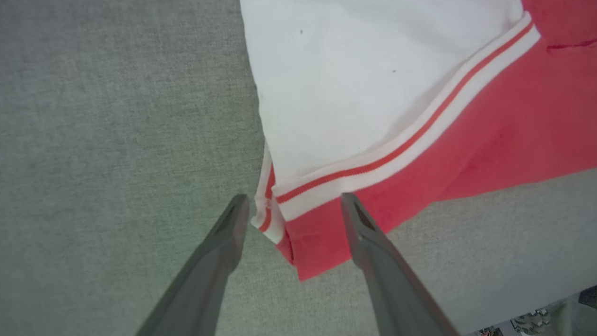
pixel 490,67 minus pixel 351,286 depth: -1 inch
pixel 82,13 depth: 4 inches
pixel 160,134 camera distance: 5 inches
